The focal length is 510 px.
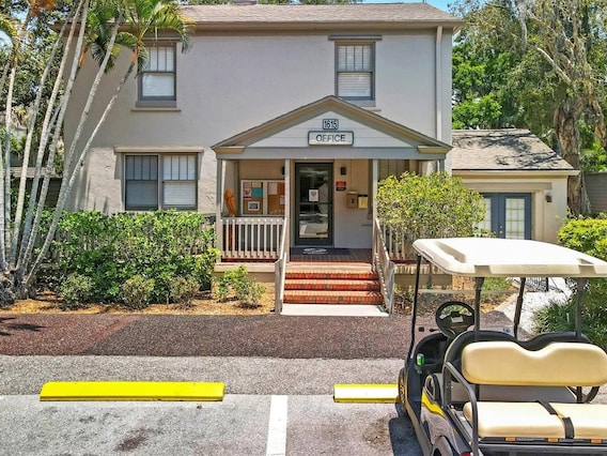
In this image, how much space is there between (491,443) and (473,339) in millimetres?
959

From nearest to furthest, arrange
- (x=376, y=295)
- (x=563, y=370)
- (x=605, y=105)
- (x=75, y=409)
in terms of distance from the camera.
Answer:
(x=563, y=370) < (x=75, y=409) < (x=376, y=295) < (x=605, y=105)

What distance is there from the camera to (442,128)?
1381cm

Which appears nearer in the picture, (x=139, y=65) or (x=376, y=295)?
(x=376, y=295)

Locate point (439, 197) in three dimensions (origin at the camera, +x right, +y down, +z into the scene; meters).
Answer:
(2.71, -0.61, 10.21)

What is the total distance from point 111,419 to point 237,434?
1365mm

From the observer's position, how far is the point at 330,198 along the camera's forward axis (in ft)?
47.9

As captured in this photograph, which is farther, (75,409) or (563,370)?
(75,409)

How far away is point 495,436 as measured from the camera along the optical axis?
3205 millimetres

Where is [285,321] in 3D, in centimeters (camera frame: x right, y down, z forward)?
(-31, 164, 898)

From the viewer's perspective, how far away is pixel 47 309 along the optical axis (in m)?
9.83

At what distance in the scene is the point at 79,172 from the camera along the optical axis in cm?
1410

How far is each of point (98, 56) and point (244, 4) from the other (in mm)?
6185

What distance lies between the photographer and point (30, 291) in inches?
412

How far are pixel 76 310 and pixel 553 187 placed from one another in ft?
44.7

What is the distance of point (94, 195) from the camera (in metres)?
14.1

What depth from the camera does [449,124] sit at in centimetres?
1388

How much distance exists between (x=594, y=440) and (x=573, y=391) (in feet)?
3.38

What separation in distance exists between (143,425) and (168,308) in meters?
5.12

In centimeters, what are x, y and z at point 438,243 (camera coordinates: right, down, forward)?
(119, 14, 451)

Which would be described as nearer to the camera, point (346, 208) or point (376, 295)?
point (376, 295)

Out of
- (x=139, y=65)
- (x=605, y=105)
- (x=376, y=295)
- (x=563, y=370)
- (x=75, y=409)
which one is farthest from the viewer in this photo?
(x=605, y=105)

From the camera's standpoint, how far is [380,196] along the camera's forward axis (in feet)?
36.0
